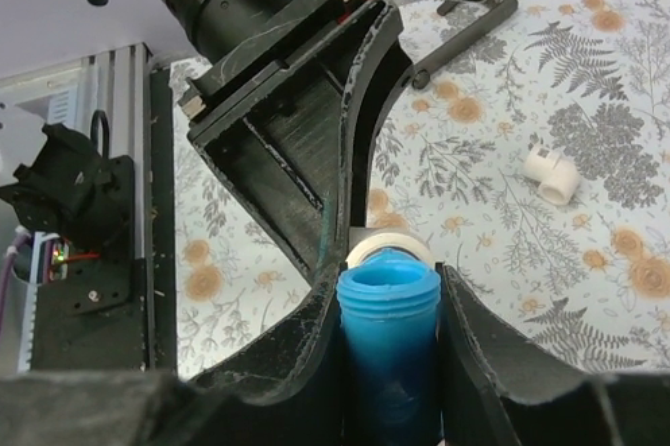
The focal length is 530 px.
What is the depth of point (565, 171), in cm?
53.8
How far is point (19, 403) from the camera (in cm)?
3.3
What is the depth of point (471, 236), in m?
0.55
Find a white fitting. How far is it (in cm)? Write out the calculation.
Location: (545, 166)
Opposite edges: (525, 160), (575, 189)
Apparent size = √((575 - 525)² + (189 - 160)²) = 58 px
Real size ≈ 5.9 cm
Depth = focal length × real size / apparent size = 530 × 5.9 / 58 = 53.9 cm
